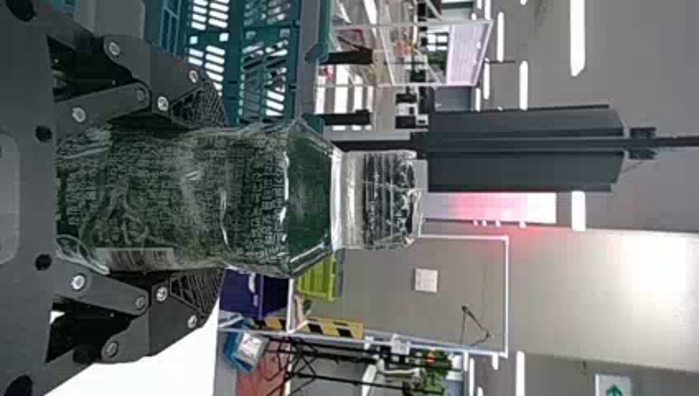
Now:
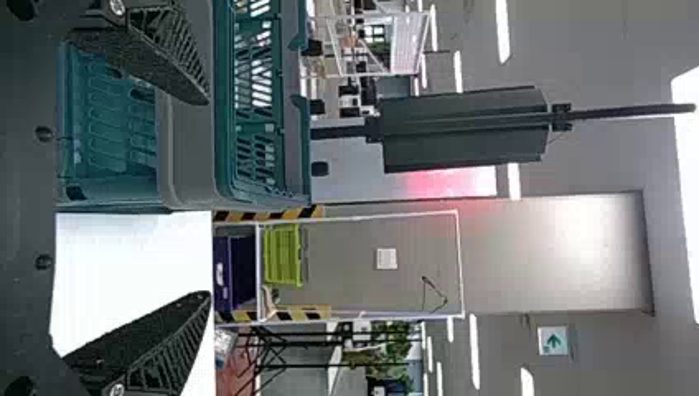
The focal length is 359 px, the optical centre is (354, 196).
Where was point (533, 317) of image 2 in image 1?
[589, 364]
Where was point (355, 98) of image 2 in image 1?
[412, 106]
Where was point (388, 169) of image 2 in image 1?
[432, 188]
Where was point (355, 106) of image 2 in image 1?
[411, 115]
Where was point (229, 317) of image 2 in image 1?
[261, 322]
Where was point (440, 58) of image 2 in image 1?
[505, 69]
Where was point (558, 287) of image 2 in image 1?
[623, 337]
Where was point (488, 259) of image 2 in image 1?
[541, 295]
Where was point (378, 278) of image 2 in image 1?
[415, 301]
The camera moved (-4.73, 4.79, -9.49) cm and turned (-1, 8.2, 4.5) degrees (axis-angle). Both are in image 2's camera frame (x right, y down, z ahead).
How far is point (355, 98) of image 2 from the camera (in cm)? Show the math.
In image 1: (412, 106)
Lens distortion: small
With the camera's turn undone = (412, 106) rotated by (1, -8.2, -4.5) degrees = (353, 98)
Parallax in x = 353 - 355 = -2 px, too small to triangulate
Depth ≈ 787.3 cm
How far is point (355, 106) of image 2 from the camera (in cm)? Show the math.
In image 1: (411, 115)
Lens distortion: small
With the camera's turn undone = (411, 115) rotated by (1, -8.2, -4.5) degrees = (353, 107)
Parallax in x = 353 - 355 = -2 px, too small to triangulate
Depth ≈ 789.4 cm
